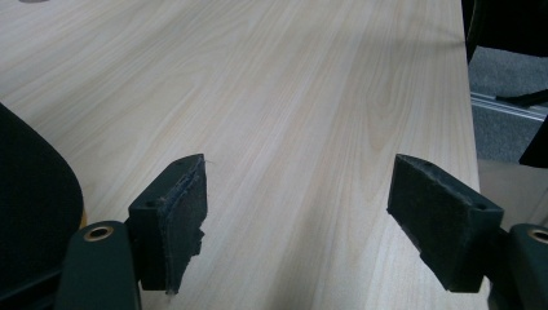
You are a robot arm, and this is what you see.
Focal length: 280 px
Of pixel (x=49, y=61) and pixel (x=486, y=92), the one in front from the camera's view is pixel (x=49, y=61).
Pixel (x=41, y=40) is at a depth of 0.292 m.
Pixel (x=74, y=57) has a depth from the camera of 0.274 m.
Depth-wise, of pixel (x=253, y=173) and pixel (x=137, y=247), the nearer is pixel (x=137, y=247).
